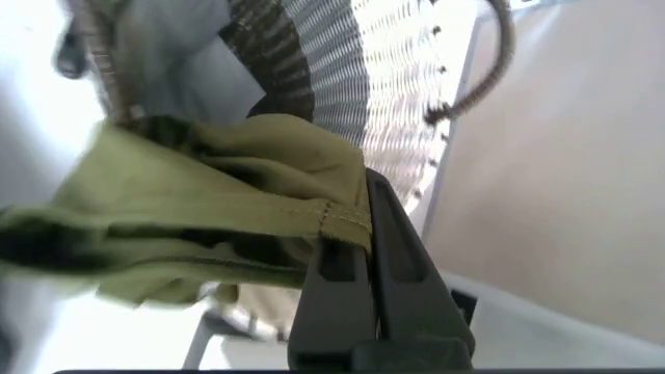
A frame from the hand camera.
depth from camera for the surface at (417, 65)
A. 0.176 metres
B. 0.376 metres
B.

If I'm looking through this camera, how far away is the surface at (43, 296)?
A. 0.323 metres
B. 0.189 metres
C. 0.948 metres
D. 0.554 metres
D.

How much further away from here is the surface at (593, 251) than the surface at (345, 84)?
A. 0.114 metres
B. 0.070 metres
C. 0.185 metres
C.

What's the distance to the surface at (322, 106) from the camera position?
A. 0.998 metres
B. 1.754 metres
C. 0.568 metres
C.

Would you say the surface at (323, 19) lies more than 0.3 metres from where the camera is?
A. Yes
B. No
A.

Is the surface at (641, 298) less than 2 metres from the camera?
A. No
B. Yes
B.

